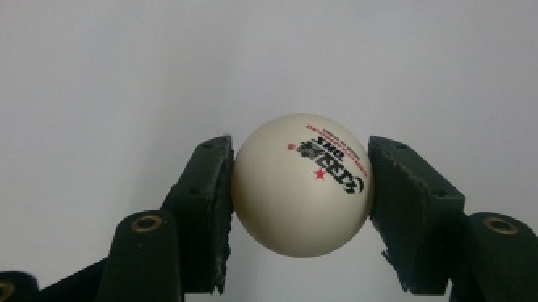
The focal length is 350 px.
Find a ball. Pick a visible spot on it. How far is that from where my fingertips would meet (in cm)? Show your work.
Where the fingertips would meet: at (299, 165), depth ≈ 11.4 cm
Ball: at (302, 184), depth ≈ 7.2 cm
Ahead = object depth − fingertip depth = 7.2 − 11.4 = -4.2 cm
Right of the fingertips ≈ -0.3 cm
Down from the fingertips ≈ 0.1 cm
Straight-line distance = √(ahead² + right² + down²) = √((-4.2)² + (-0.3)² + 0.1²) = 4.2 cm
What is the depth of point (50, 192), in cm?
28.2
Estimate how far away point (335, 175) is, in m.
0.07
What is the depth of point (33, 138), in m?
0.30
